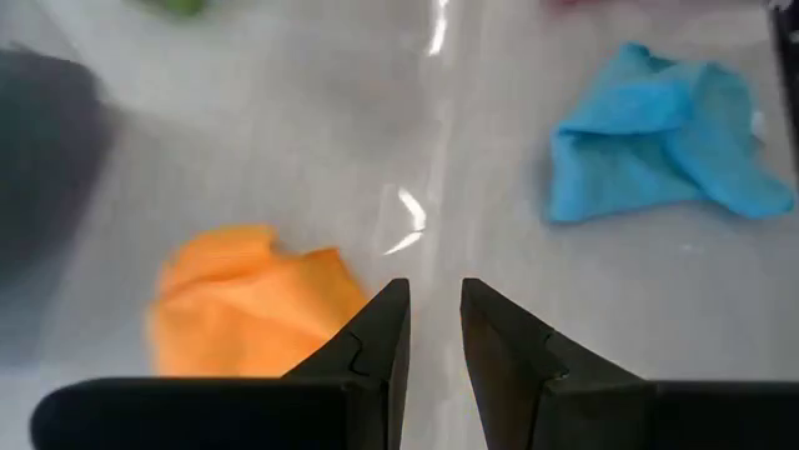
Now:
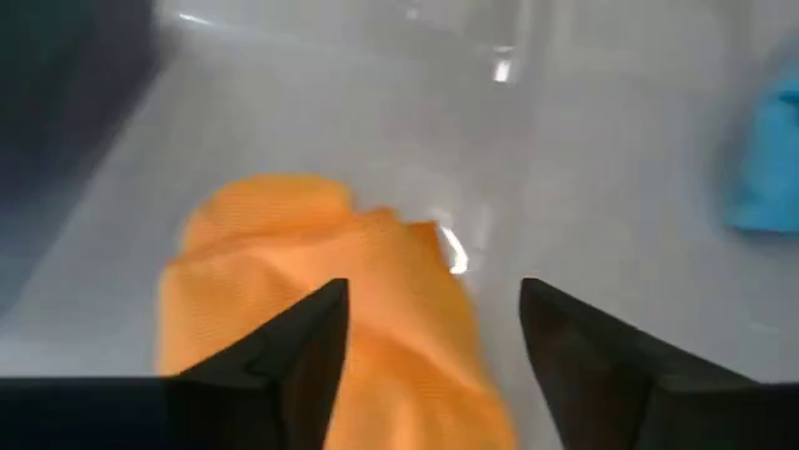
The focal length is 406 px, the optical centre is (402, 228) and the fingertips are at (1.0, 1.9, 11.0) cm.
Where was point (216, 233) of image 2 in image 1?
[182, 277]
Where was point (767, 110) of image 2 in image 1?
[555, 141]
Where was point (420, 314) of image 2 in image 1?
[334, 322]
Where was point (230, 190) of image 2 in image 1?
[187, 242]
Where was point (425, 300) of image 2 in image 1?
[339, 313]
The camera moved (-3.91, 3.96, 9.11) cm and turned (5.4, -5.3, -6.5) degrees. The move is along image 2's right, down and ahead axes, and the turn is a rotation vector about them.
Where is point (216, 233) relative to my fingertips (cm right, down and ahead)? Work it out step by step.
Same point in image 1: (182, 277)
Lens distortion: small
With the camera's turn undone = (182, 277) rotated by (-5.4, 5.3, 6.5) degrees = (220, 291)
Shift in y = 291 - 233 = 58 px
Pixels from centre = 291 - 228 = 63 px
Depth = (focal length * move down - pixels from centre * move ahead) / shift = (406 * 3.96 - 63 * 9.11) / 58 = (1607.76 - 573.93) / 58 = 1033.83 / 58 = 17.8 cm
Right of the camera = (x - centre x) * depth / focal length = (216 - 402) * 17.8 / 406 = -8.2 cm
Down from the camera = (y - centre y) * depth / focal length = (233 - 228) * 17.8 / 406 = 0.2 cm
Offset = (right, down, depth) - fingertips = (-8.2, 0.2, 17.8) - (1.0, 1.9, 11.0) = (-9.2, -1.7, 6.8) cm
Between the fingers? no
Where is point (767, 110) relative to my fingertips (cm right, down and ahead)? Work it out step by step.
Same point in image 1: (555, 141)
Lens distortion: small
With the camera's turn undone = (555, 141) rotated by (-5.4, 5.3, 6.5) degrees = (604, 198)
Shift in x = 604 - 767 = -163 px
Pixels from centre = 604 - 402 = 202 px
Depth = (focal length * move right - pixels from centre * move ahead) / shift = (406 * (-3.91) - 202 * 9.11) / (-163) = (-1587.46 - 1840.22) / (-163) = -3427.68 / (-163) = 21.0 cm
Right of the camera ~ 19.2 cm
Down from the camera ~ -6.2 cm
Offset = (right, down, depth) - fingertips = (19.2, -6.2, 21.0) - (1.0, 1.9, 11.0) = (18.2, -8.1, 10.0) cm
Between the fingers? no
